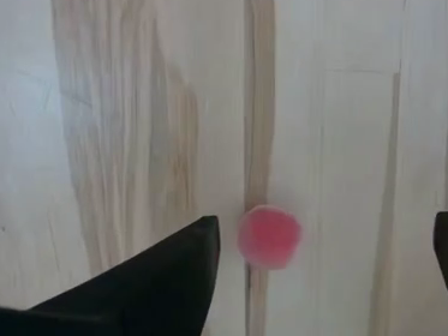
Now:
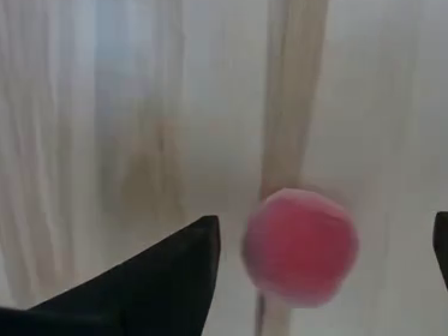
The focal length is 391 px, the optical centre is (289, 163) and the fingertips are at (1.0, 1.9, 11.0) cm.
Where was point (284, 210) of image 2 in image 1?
[259, 213]
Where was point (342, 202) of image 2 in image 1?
[292, 211]
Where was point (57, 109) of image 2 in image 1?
[126, 168]
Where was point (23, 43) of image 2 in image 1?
[110, 132]
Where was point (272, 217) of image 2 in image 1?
[253, 218]
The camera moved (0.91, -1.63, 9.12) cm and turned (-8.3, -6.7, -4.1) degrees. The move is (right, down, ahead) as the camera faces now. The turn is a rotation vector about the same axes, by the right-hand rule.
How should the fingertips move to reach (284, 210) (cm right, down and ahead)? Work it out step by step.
Match in image 1: (259, 213)
Lens distortion: small
With the camera's turn undone = (259, 213) rotated by (8.3, 6.7, 4.1) degrees = (303, 155)
Parallax in y = 155 − 210 = -55 px
Pixels from centre = 155 − 163 = -8 px
Depth = (focal length × move down − pixels from centre × move ahead) ÷ parallax = (391 × (-1.63) − (-8) × 9.12) ÷ (-55) = (-637.33 − (-72.96)) ÷ (-55) = -564.37 ÷ (-55) = 10.3 cm
Right of the camera = (x − centre x) × depth ÷ focal length = (284 − 289) × 10.3 ÷ 391 = -0.1 cm
Down from the camera = (y − centre y) × depth ÷ focal length = (210 − 163) × 10.3 ÷ 391 = 1.2 cm
From the fingertips = (right, down, depth) − fingertips = (-0.1, 1.2, 10.3) − (1.0, 1.9, 11.0) = (-1.1, -0.7, -0.7) cm
If I closed now, would that point be between the fingertips? yes
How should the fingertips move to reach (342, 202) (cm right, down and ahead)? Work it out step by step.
Match in image 1: (292, 211)
Lens distortion: small
With the camera's turn undone = (292, 211) rotated by (8.3, 6.7, 4.1) degrees = (336, 156)
Parallax in y = 156 − 202 = -46 px
Pixels from centre = 156 − 163 = -7 px
Depth = (focal length × move down − pixels from centre × move ahead) ÷ parallax = (391 × (-1.63) − (-7) × 9.12) ÷ (-46) = (-637.33 − (-63.84)) ÷ (-46) = -573.49 ÷ (-46) = 12.5 cm
Right of the camera = (x − centre x) × depth ÷ focal length = (342 − 289) × 12.5 ÷ 391 = 1.7 cm
Down from the camera = (y − centre y) × depth ÷ focal length = (202 − 163) × 12.5 ÷ 391 = 1.2 cm
From the fingertips = (right, down, depth) − fingertips = (1.7, 1.2, 12.5) − (1.0, 1.9, 11.0) = (0.7, -0.7, 1.5) cm
If I closed now, would that point be between the fingertips? no
